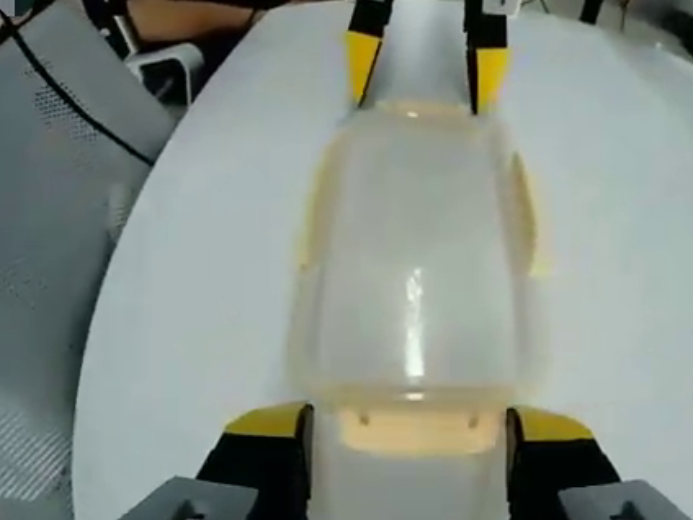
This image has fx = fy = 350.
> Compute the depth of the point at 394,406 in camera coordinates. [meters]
About 0.128m.
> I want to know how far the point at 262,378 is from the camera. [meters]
About 0.142m.
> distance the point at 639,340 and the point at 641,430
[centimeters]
About 4.6cm.
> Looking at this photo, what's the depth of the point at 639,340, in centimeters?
About 12.1cm.
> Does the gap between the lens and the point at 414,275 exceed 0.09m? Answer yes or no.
Yes.
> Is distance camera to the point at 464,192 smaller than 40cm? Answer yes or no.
Yes.
